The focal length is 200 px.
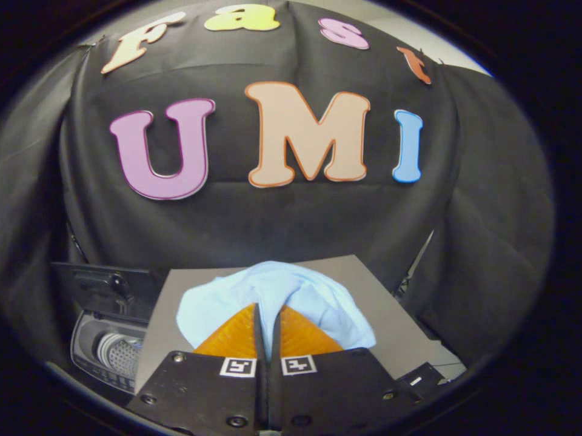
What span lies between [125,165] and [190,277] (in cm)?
39.7

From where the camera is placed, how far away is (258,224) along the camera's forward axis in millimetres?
547

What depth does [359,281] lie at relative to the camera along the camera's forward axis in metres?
0.310

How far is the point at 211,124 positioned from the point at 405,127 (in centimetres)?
57.5

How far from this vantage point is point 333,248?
0.643 meters

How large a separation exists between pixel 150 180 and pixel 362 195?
60.3 centimetres

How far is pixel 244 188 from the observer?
19.12 inches

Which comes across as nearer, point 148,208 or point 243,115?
point 243,115

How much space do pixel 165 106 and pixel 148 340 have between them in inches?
20.92

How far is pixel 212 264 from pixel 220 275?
30.3 cm

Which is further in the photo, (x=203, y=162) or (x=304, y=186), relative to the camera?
(x=304, y=186)

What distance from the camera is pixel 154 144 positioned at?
1.219ft

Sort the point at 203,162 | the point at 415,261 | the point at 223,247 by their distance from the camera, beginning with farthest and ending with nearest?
1. the point at 415,261
2. the point at 223,247
3. the point at 203,162

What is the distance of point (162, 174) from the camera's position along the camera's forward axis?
1.372 feet

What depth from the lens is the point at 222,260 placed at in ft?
1.921

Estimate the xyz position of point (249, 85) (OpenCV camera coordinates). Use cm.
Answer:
(-8.3, -35.0, 35.0)

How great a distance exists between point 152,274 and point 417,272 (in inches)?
46.88

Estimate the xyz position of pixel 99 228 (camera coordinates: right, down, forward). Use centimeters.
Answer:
(-61.4, 3.0, 41.7)

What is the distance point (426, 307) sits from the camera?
31.87 inches

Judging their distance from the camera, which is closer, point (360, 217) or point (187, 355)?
point (187, 355)

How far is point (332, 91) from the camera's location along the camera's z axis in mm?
405

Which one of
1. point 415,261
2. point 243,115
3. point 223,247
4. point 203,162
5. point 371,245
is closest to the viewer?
point 243,115

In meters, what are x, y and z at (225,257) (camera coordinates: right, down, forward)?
(-0.201, 0.142, 0.583)
